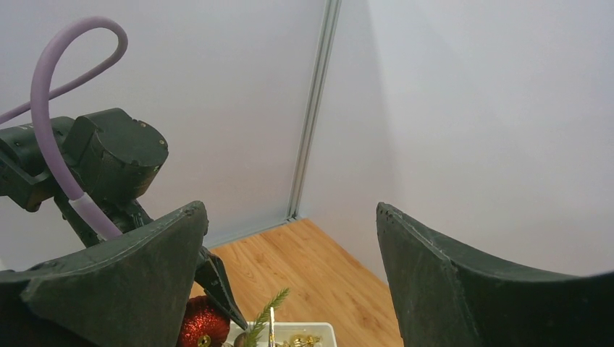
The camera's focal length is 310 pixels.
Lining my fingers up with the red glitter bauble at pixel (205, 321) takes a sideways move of 3.4in left.
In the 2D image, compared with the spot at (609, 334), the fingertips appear higher.
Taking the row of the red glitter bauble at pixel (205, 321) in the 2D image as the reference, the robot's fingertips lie above it.
